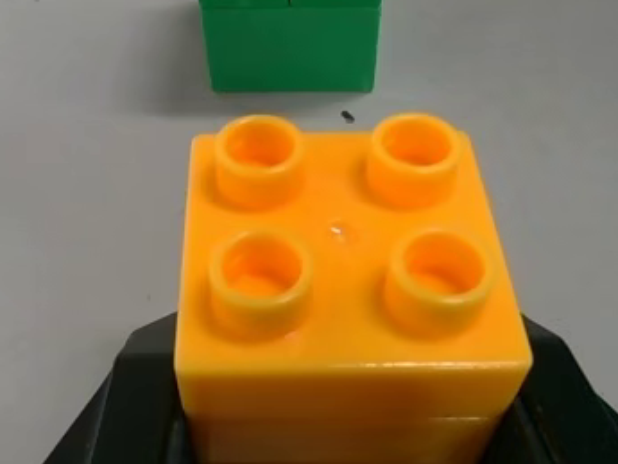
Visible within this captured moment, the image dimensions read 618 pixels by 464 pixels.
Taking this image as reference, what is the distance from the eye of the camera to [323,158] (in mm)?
82

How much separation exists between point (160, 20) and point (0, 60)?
0.116 feet

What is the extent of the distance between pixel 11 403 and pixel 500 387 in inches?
2.66

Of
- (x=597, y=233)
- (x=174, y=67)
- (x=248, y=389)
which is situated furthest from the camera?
(x=174, y=67)

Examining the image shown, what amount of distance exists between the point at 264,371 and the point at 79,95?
0.320 ft

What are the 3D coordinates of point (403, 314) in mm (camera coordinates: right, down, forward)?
(9, 8, 66)

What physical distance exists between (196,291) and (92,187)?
63 millimetres

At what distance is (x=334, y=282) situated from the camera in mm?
70

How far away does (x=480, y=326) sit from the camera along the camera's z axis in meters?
0.067

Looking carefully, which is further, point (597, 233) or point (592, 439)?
point (597, 233)

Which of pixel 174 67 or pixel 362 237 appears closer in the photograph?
pixel 362 237

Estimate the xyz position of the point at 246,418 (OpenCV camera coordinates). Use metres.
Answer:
(-0.006, 0.018, 0.068)

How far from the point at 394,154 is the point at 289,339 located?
27 mm

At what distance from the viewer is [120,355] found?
0.245 ft

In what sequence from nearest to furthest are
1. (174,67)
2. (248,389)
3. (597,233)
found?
1. (248,389)
2. (597,233)
3. (174,67)

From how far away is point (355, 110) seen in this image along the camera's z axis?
140mm

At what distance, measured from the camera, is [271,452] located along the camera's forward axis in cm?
7.4

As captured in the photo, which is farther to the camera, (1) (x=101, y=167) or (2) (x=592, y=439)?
(1) (x=101, y=167)

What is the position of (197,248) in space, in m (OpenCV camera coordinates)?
(-0.012, 0.002, 0.073)

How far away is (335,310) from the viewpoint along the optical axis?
0.068 metres

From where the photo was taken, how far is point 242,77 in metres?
0.142

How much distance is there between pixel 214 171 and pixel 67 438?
0.109ft

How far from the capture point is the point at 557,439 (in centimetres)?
6.5
